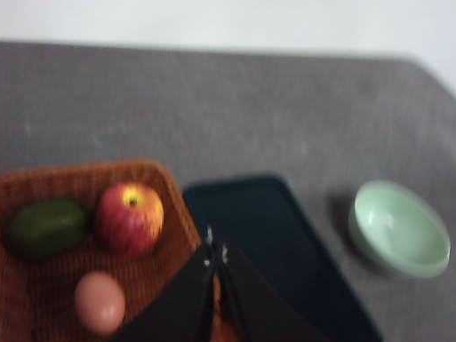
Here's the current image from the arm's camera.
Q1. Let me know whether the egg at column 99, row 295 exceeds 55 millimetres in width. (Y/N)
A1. N

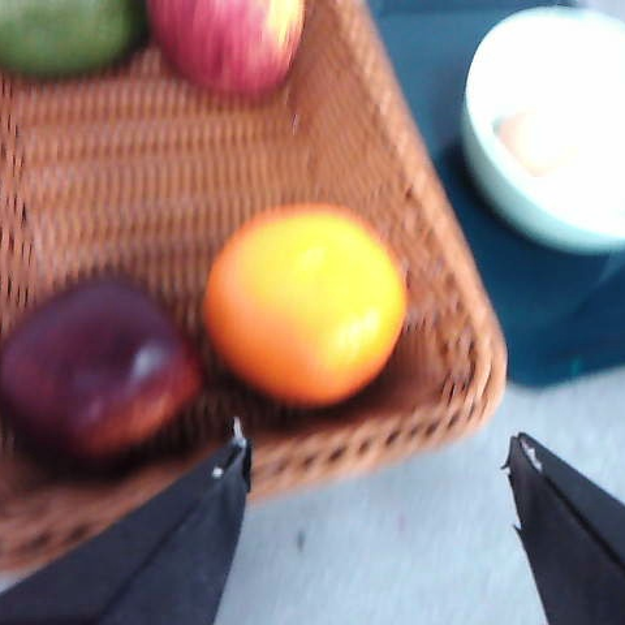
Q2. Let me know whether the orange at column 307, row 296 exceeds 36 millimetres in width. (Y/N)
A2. Y

